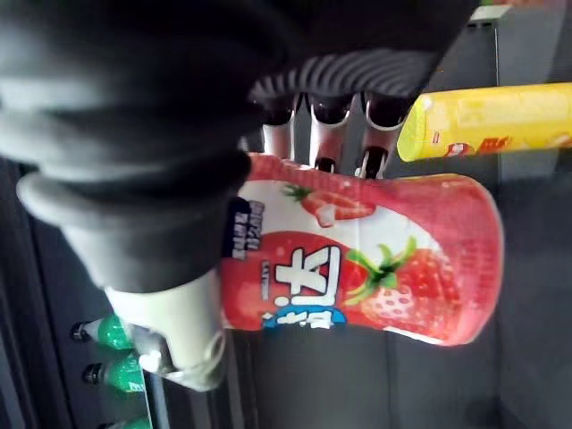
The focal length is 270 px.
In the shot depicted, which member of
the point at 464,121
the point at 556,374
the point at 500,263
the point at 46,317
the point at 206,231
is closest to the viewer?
the point at 206,231

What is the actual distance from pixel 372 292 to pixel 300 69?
0.243 feet

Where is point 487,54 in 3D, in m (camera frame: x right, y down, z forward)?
(0.331, -0.270, 0.426)

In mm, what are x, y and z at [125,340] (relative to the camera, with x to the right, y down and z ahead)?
(-257, 196, 457)

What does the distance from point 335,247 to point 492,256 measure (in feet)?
0.172

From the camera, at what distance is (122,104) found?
0.042 meters

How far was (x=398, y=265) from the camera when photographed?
0.094 metres

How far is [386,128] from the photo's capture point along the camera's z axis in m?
0.115

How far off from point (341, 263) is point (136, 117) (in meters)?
0.073

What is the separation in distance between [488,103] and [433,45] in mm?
269

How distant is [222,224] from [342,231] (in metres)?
0.044

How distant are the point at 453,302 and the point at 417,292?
0.013 meters

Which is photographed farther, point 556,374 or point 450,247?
point 556,374

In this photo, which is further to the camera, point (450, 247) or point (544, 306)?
point (544, 306)

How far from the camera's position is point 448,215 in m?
0.093

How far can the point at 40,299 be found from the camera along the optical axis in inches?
19.38

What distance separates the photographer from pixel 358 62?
0.226 feet

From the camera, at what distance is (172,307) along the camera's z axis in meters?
0.069

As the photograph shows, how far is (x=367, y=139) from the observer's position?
12.7cm

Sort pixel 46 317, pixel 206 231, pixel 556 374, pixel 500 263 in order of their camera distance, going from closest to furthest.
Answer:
pixel 206 231 < pixel 500 263 < pixel 556 374 < pixel 46 317

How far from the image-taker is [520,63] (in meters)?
0.386

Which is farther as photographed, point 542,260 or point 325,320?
point 542,260

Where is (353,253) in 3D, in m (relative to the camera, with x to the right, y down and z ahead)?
(0.026, 0.010, 0.093)
